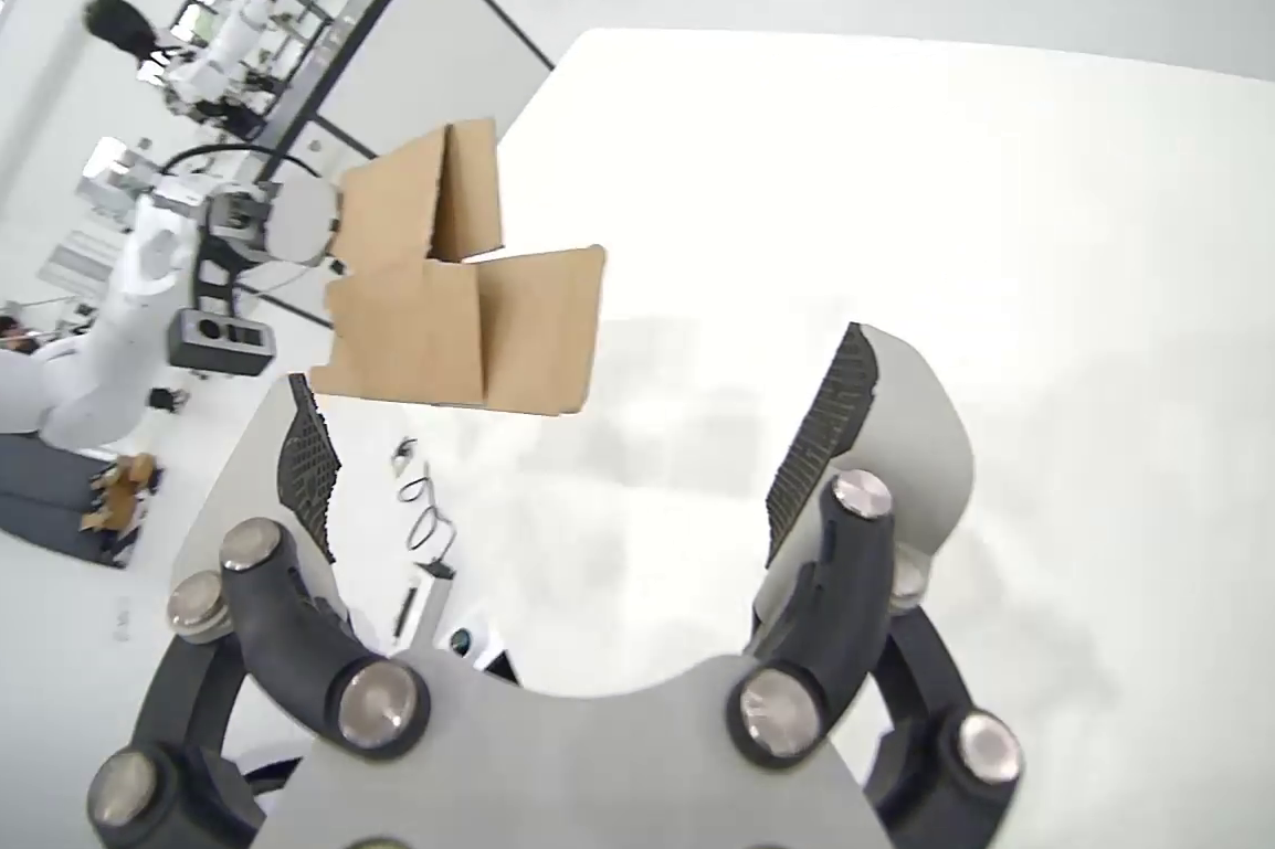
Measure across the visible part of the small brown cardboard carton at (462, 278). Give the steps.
Real size ≈ 15.7 cm
Opposite edges: (448, 404), (480, 121)
Apparent size = √((480 − 448)² + (404 − 121)²) = 285 px
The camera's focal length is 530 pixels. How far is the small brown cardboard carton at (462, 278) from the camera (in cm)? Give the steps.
Depth = focal length × real size / apparent size = 530 × 15.7 / 285 = 29.2 cm
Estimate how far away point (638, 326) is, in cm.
47.4
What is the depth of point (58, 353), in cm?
53.6
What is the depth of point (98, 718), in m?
0.310
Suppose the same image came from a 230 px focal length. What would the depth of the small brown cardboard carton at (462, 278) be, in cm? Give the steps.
Depth = focal length × real size / apparent size = 230 × 15.7 / 285 = 12.7 cm
